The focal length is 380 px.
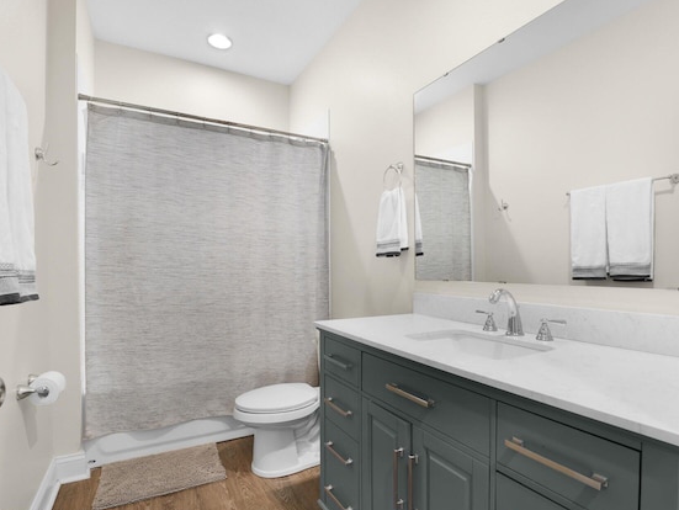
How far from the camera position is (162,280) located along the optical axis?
2211 millimetres

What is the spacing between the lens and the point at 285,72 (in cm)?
320

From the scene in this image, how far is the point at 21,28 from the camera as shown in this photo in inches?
57.5

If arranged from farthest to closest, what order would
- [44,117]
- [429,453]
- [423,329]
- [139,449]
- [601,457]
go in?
[139,449]
[44,117]
[423,329]
[429,453]
[601,457]

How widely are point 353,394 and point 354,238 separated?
1.23m

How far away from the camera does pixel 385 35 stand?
2.14 m

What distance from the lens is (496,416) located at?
862mm

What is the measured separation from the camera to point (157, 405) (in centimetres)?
223

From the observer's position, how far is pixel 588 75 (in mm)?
1217

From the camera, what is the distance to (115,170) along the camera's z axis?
211cm

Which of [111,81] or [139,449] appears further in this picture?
[111,81]

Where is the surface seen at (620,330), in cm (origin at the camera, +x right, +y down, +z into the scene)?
(84, 23, 112)

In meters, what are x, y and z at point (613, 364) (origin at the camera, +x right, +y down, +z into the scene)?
(0.70, 0.28, 0.96)

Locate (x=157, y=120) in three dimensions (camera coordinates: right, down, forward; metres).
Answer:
(-1.06, -0.78, 2.21)

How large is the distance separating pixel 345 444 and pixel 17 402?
1261 millimetres

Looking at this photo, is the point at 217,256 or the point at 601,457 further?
the point at 217,256

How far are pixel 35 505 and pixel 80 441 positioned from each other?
45cm

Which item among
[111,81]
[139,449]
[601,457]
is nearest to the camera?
[601,457]

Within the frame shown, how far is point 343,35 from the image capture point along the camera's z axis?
255 cm

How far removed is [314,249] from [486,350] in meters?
1.54

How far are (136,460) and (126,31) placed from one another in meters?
2.79

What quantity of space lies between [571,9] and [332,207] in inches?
69.2

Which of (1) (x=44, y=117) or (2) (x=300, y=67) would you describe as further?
(2) (x=300, y=67)
